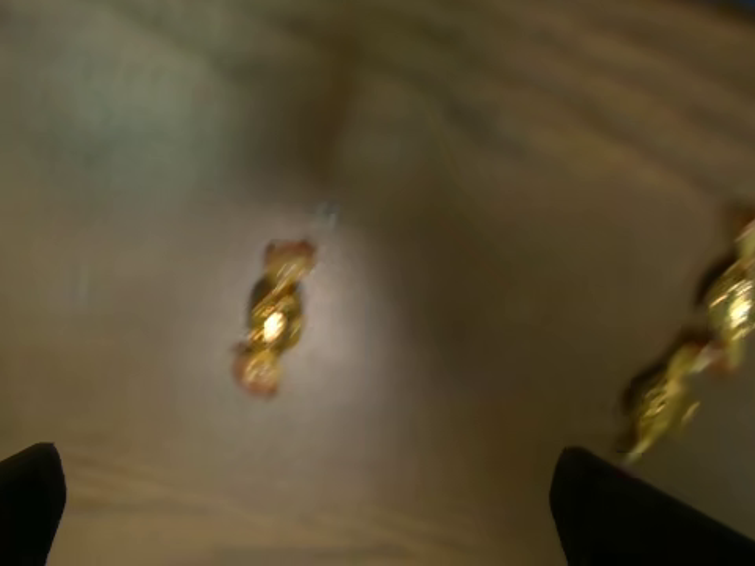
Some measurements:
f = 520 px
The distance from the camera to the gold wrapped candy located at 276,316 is 19.7 cm.
